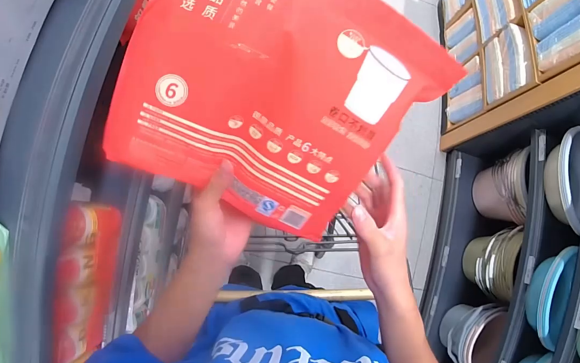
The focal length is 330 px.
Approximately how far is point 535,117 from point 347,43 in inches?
50.02

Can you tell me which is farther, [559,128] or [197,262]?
[559,128]

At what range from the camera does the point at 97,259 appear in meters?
0.497

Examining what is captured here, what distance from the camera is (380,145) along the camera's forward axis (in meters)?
0.343

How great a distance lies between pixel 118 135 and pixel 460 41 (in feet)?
6.495

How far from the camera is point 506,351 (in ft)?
3.261

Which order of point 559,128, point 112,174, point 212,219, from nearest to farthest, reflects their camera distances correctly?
1. point 212,219
2. point 112,174
3. point 559,128

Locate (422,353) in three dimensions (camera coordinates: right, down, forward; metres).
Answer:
(0.186, 0.227, 0.382)

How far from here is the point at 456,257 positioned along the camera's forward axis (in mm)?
1619

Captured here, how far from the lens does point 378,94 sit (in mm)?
314

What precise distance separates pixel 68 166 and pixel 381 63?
35.4 cm

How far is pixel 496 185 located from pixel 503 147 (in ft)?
0.626

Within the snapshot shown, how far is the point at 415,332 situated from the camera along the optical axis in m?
0.379

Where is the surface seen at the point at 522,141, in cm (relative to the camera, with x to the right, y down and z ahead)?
(105.3, -20.5, 122.4)

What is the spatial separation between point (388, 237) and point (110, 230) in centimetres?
48.3

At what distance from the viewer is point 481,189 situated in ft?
5.075

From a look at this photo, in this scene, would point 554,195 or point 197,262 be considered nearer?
point 197,262

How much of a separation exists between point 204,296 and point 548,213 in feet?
4.445

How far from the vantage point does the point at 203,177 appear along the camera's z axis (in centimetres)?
34.9

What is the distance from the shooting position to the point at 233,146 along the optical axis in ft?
1.088

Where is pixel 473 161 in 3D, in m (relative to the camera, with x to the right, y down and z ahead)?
(1.023, -0.130, 1.649)

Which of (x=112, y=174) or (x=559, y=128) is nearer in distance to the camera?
(x=112, y=174)

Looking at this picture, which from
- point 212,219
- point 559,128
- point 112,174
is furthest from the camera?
point 559,128
